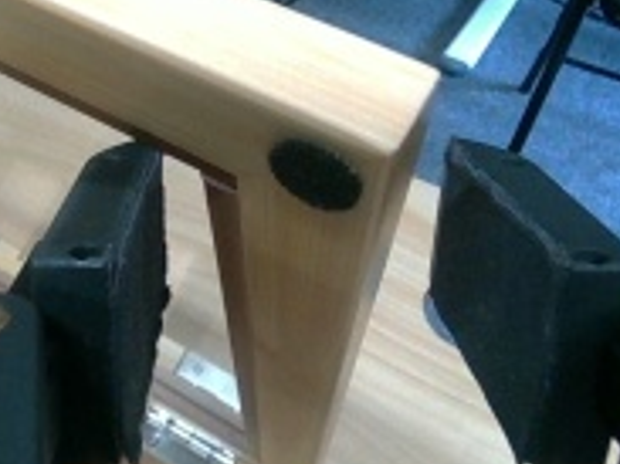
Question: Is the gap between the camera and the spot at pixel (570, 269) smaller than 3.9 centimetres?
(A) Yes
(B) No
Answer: B

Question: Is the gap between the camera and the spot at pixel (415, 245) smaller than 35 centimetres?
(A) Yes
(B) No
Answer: B

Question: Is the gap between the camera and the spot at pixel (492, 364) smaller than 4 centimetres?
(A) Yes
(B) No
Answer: B

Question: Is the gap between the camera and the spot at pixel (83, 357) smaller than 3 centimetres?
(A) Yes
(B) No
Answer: B

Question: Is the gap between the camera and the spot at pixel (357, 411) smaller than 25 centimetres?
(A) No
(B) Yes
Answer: A

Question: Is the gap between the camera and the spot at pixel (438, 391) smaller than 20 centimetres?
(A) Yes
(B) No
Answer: B

